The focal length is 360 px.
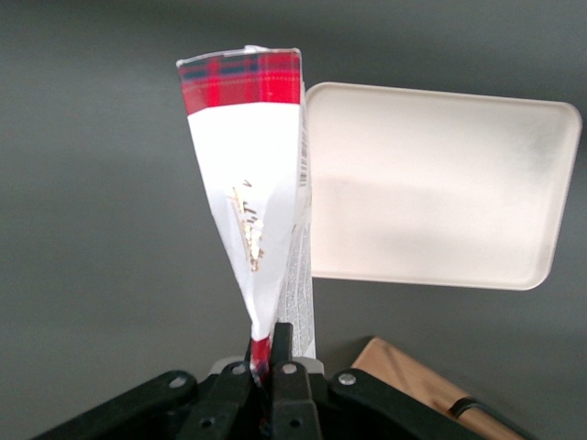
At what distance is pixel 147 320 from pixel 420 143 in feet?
1.563

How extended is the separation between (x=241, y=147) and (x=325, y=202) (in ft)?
1.264

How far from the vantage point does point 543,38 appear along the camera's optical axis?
472mm

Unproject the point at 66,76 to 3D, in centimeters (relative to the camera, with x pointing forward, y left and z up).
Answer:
(47.0, 30.5, 19.7)

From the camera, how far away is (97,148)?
19.20 inches

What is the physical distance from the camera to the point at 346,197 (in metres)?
0.505

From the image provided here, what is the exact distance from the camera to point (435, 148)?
49.6 cm

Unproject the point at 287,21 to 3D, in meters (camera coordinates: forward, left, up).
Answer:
(0.463, 0.011, 0.266)

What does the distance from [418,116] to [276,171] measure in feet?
1.388

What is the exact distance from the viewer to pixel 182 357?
1.800 feet

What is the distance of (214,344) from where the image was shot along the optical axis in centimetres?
54.5

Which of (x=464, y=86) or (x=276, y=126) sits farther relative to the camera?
(x=464, y=86)

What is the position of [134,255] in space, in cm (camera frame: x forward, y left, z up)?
(51.6, 23.6, -4.4)

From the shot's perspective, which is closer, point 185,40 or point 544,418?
point 185,40

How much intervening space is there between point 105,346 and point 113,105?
357 mm

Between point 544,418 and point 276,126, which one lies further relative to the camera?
point 544,418

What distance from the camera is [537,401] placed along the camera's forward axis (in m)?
0.574

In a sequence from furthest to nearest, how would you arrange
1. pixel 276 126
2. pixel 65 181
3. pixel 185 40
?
pixel 65 181, pixel 185 40, pixel 276 126

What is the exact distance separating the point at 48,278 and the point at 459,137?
626 mm

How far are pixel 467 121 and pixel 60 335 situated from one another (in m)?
0.674

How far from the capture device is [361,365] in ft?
1.738

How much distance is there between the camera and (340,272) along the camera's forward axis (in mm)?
525

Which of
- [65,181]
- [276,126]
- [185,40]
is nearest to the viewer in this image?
[276,126]
